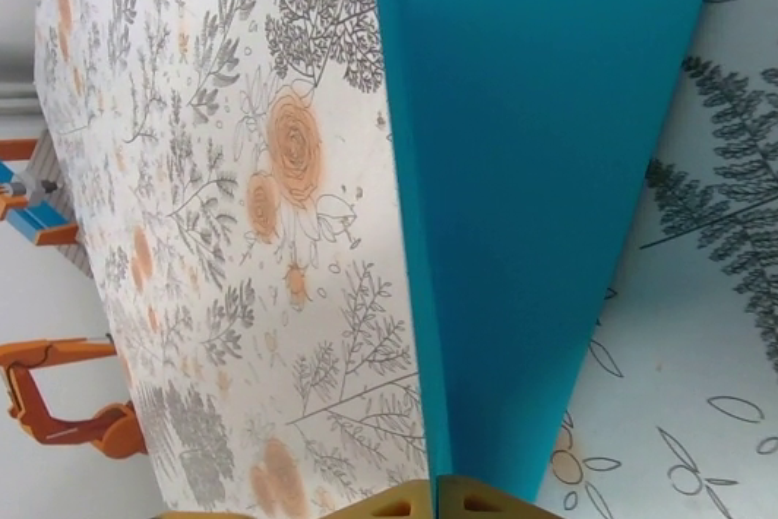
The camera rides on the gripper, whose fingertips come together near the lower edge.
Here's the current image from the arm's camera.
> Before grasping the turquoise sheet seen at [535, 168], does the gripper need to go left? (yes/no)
no
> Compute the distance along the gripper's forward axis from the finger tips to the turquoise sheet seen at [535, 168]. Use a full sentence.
The along-axis distance from the fingertips to the turquoise sheet seen at [535, 168] works out to 5 centimetres.
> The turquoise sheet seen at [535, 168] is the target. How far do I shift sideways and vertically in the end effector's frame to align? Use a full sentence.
Move the gripper 2 centimetres to the right and 4 centimetres up.
